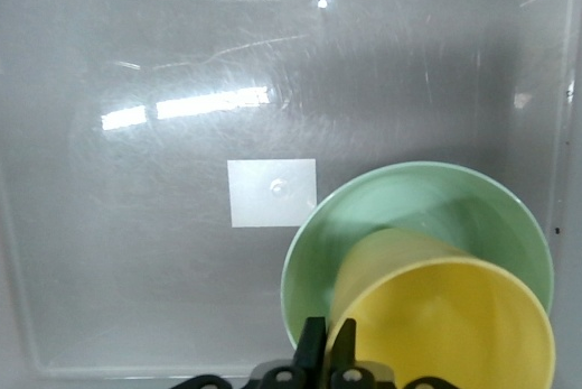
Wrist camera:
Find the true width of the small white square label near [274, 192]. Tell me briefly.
Best guess: 4.4 centimeters.
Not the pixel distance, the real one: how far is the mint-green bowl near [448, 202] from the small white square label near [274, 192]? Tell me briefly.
Roughly 8.8 centimeters in a straight line.
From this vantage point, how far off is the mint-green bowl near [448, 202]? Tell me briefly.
Roughly 21.7 centimeters from the viewpoint.
